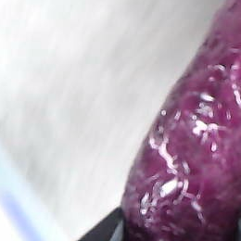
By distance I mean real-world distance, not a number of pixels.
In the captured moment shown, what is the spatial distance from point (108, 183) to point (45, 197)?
52 mm

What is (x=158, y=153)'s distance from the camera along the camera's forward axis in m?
0.110

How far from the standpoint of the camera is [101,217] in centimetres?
27.4

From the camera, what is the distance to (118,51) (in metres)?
0.285

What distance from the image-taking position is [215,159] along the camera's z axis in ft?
0.340

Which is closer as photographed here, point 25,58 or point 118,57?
point 118,57

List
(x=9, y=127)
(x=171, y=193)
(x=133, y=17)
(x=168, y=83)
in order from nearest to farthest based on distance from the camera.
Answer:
(x=171, y=193) → (x=168, y=83) → (x=133, y=17) → (x=9, y=127)

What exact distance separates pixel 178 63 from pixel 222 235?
166mm

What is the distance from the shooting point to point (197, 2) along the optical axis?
259mm

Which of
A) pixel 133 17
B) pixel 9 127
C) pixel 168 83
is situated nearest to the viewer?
pixel 168 83

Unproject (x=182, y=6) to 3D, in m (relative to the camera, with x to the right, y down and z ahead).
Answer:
(0.039, -0.072, 0.265)

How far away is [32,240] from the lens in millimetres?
306

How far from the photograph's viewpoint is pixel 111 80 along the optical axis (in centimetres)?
28.5

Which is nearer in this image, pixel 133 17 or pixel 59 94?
pixel 133 17

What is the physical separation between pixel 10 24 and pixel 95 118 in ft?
0.366

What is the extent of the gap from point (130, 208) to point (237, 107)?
40 mm

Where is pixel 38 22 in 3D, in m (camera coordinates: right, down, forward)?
(-0.060, -0.072, 0.326)

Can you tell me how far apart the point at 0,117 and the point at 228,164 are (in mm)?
259

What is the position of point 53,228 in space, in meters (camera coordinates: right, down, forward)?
(-0.046, 0.074, 0.295)

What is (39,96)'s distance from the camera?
12.46 inches

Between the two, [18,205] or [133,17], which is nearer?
[133,17]

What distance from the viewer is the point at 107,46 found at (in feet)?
0.953
